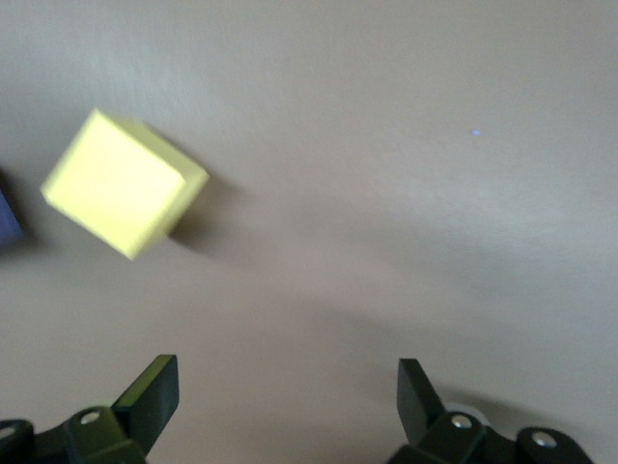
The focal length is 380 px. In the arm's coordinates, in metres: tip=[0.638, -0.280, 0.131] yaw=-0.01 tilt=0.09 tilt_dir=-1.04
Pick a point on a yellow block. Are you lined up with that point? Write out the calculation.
Yellow block: at (121, 181)
Where the gripper would land: (291, 286)
Error right in the image: about -0.096 m
Error up in the image: about 0.086 m
Image right, in the arm's axes = (cos(yaw), sin(yaw)) = (cos(-0.01), sin(-0.01)) = (1.000, -0.010)
Image up, in the arm's axes = (-sin(yaw), cos(yaw)) = (0.010, 1.000)
Move = error right * image right + error up * image up = -0.096 * (1.000, -0.010) + 0.086 * (0.010, 1.000) = (-0.095, 0.087) m
Goal = tip + move = (0.638, -0.280) + (-0.095, 0.087) = (0.543, -0.193) m
Length of the move = sqrt((-0.095)^2 + 0.087^2) = 0.129 m
Lined up (within 0.02 m)? 0.129 >= 0.02, so no
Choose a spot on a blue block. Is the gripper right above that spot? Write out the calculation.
Blue block: at (12, 231)
Where the gripper would land: (291, 286)
Error right in the image: about -0.206 m
Error up in the image: about 0.051 m
Image right, in the arm's axes = (cos(yaw), sin(yaw)) = (cos(-0.01), sin(-0.01)) = (1.000, -0.010)
Image up, in the arm's axes = (-sin(yaw), cos(yaw)) = (0.010, 1.000)
Move = error right * image right + error up * image up = -0.206 * (1.000, -0.010) + 0.051 * (0.010, 1.000) = (-0.205, 0.053) m
Goal = tip + move = (0.638, -0.280) + (-0.205, 0.053) = (0.433, -0.227) m
Length of the move = sqrt((-0.205)^2 + 0.053^2) = 0.212 m
Lined up (within 0.02 m)? 0.212 >= 0.02, so no
